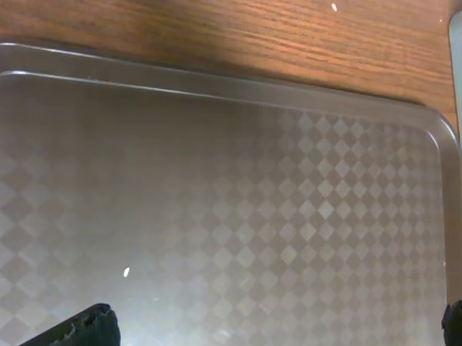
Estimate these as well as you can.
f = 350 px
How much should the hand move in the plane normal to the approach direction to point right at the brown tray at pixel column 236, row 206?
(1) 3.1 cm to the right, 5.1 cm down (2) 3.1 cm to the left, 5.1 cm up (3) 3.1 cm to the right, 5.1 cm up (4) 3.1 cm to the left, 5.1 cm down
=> 4
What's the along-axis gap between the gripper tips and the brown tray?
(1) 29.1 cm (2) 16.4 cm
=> 2
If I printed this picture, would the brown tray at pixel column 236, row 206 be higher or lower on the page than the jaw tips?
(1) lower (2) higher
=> 2
